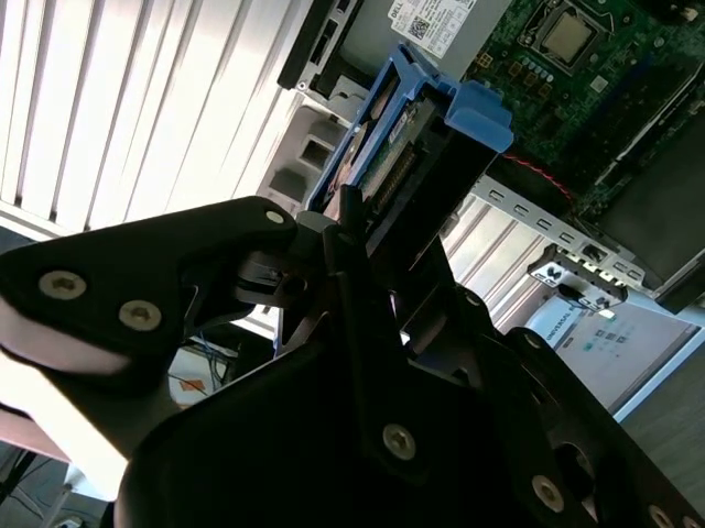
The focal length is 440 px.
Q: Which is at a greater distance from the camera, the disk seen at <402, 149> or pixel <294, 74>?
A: pixel <294, 74>
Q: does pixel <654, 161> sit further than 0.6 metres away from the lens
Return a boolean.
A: False
